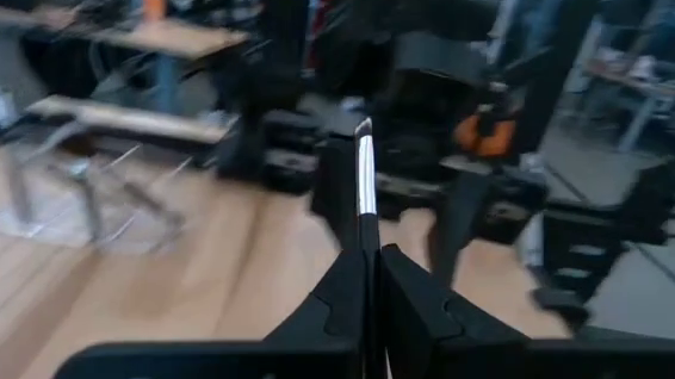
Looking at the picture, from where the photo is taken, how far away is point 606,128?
4.256 meters

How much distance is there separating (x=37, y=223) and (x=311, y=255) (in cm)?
28.0

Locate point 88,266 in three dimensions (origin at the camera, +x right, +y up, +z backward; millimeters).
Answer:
(-227, -70, -347)

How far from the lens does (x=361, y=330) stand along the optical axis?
2.52 inches

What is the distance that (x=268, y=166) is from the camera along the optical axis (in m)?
0.529

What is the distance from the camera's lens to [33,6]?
1.633 meters

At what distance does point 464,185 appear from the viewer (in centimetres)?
21.6

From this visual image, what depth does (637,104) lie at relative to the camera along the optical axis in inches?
157.23

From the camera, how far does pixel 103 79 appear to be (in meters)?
1.937

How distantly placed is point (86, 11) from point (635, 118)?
4.807 meters

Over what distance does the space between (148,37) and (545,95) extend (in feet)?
5.594

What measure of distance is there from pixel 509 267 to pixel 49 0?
211.7cm

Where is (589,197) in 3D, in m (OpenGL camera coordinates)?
(1.957, -0.061, -2.978)

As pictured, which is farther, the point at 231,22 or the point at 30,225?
the point at 231,22

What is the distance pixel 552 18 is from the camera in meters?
0.464

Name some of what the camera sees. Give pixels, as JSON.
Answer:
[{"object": "thin stick", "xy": [366, 179]}]

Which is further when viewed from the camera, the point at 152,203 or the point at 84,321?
the point at 152,203

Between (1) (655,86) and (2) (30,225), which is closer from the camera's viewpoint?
(2) (30,225)
